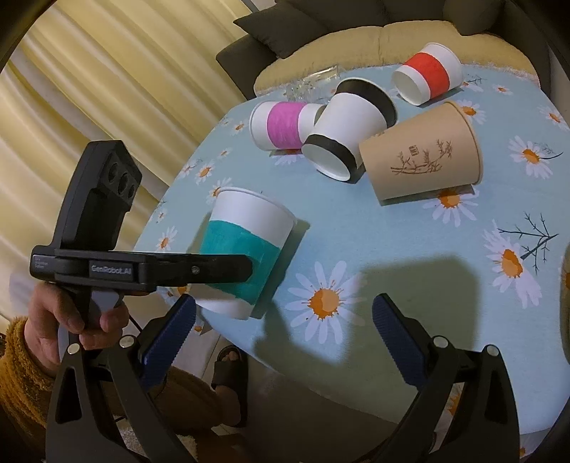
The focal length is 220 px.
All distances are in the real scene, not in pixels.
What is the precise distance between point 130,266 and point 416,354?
0.447 ft

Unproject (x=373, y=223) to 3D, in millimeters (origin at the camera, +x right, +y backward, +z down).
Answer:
(74, -168, -10)

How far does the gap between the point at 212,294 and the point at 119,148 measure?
0.429ft

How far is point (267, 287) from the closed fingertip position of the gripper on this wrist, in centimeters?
6.4

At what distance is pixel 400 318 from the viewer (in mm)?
83

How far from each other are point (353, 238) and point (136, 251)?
45.5 cm

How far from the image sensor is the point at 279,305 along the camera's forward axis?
175 mm

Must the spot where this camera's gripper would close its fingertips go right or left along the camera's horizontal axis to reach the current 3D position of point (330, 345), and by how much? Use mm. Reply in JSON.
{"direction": "right", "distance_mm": 32}

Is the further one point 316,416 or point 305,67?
point 305,67

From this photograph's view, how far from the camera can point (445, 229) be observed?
0.13 m

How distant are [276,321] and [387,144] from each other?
159 millimetres

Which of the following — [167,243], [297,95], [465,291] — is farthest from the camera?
[167,243]

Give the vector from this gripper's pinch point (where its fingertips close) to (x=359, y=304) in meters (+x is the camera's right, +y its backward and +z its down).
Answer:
(0.053, -0.013, 0.012)

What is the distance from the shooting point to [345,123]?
0.17 m

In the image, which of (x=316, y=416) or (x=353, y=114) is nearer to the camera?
(x=353, y=114)

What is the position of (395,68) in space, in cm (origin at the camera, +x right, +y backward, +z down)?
(20.8, -27.4, -30.9)

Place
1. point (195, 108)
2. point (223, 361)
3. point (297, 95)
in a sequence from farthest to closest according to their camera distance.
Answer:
1. point (195, 108)
2. point (223, 361)
3. point (297, 95)

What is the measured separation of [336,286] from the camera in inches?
6.26

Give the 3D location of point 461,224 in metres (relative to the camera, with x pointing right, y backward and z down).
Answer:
(0.136, -0.125, -0.009)

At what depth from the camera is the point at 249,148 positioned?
0.35m

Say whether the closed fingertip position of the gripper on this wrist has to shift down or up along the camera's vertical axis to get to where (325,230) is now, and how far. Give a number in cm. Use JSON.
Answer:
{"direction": "up", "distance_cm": 4.2}

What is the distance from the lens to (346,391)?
0.375ft

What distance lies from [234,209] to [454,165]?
0.516 ft

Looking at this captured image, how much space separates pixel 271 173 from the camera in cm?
27.6

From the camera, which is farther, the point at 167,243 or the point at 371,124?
the point at 167,243

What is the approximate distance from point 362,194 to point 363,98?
0.301ft

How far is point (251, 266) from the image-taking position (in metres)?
0.15
